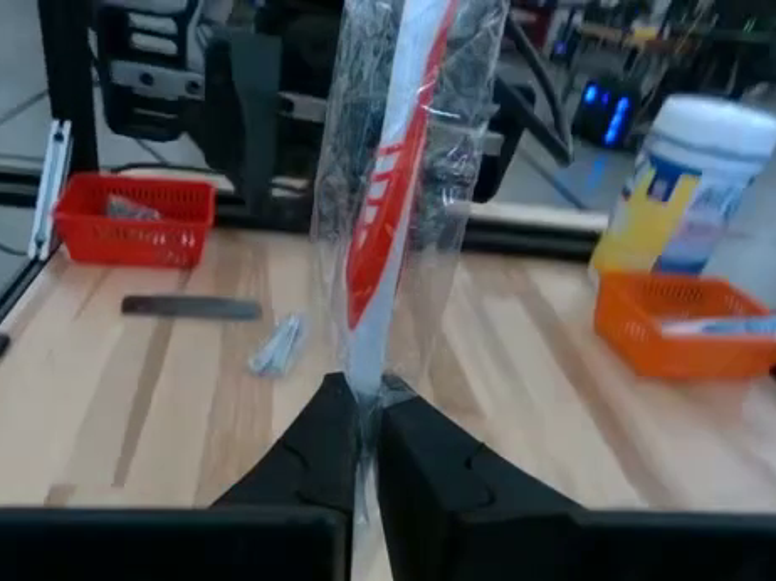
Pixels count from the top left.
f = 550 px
Is the orange bin @ <718, 353> less or more of a hazard to an arm working on the right side of the view than to one on the left?
more

If the centre marker had to be moved to sit on the white-capped canister, should the marker go right or left?
right

